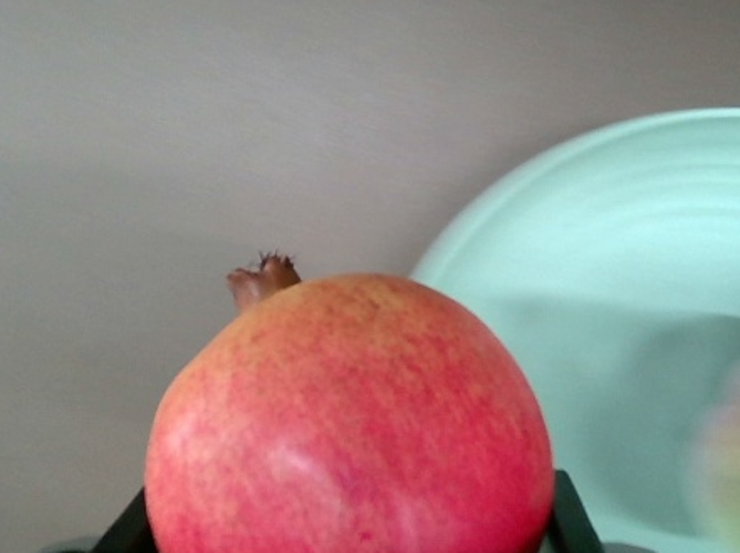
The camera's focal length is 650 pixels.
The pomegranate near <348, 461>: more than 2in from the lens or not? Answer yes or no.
yes
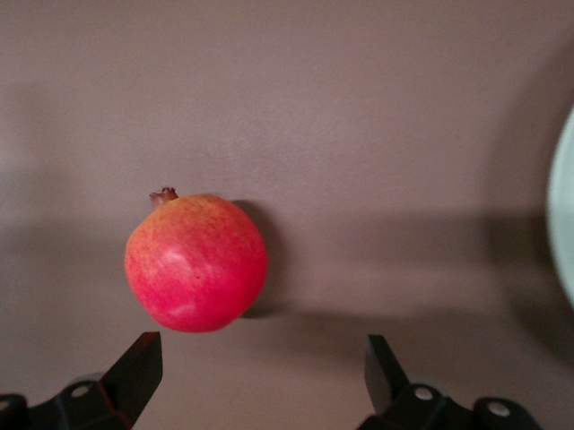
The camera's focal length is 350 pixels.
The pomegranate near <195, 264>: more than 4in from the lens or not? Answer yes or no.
yes
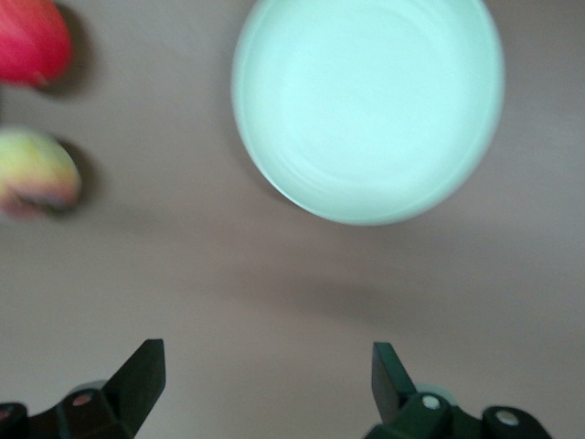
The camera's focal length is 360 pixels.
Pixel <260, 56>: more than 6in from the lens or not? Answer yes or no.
yes
